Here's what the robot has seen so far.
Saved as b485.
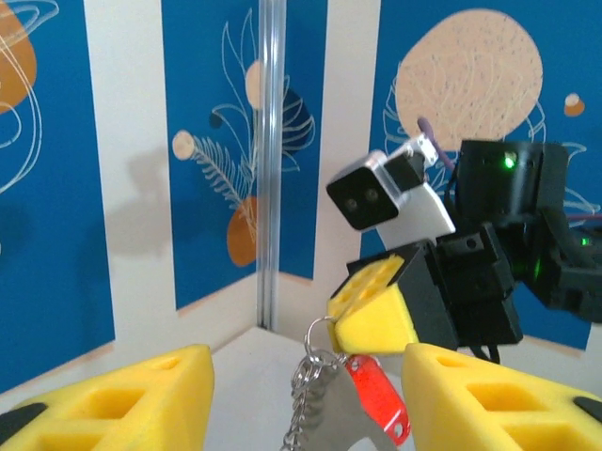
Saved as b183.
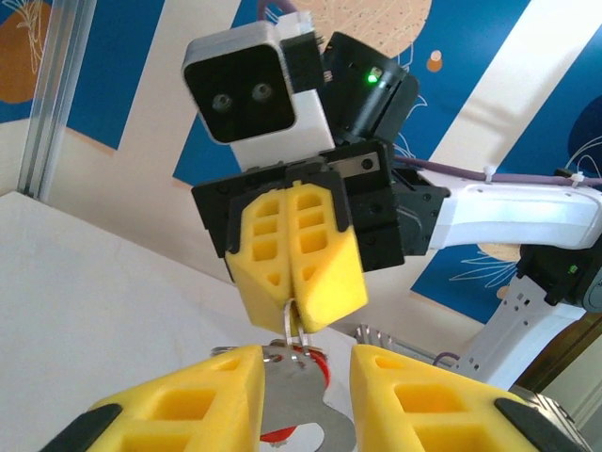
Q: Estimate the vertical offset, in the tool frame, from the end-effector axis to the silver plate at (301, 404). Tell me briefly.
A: Moving 35 millimeters down aligns it.
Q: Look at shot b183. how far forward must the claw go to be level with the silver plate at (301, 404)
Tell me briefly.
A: 16 millimeters along the approach axis.
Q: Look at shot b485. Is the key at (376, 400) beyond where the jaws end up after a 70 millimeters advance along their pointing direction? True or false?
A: false
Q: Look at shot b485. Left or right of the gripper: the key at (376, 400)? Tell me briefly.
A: I'd say right.
